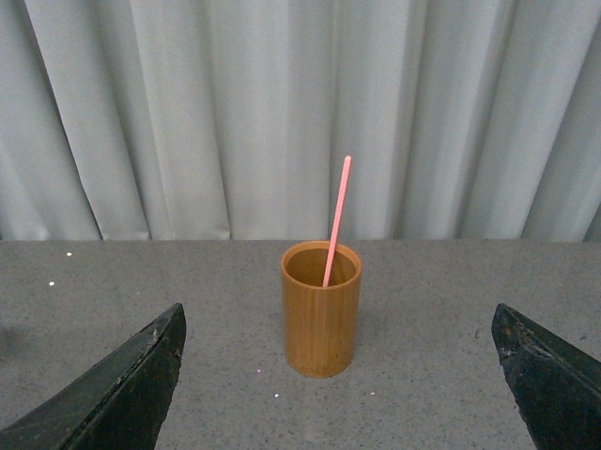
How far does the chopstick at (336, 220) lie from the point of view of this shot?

Roughly 40 cm

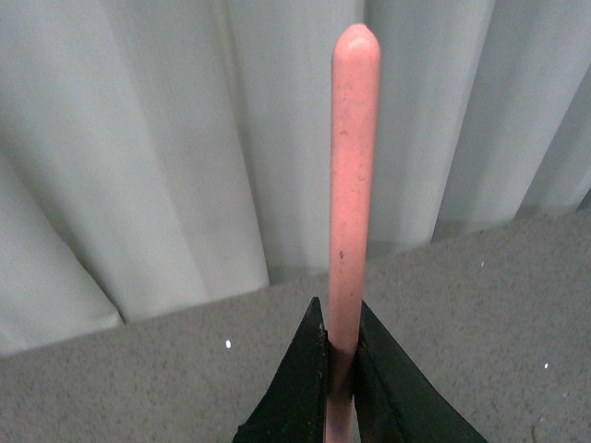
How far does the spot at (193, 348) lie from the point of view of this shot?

Roughly 38 cm

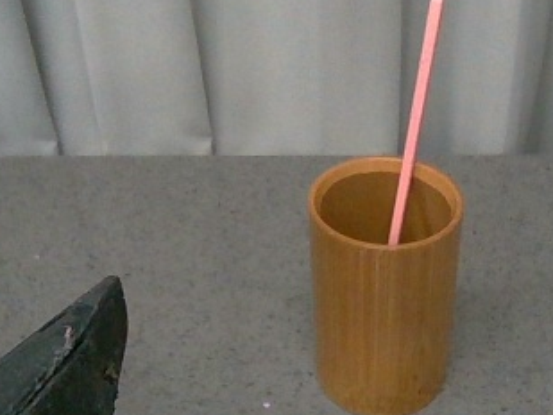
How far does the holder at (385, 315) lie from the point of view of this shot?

Roughly 37 cm

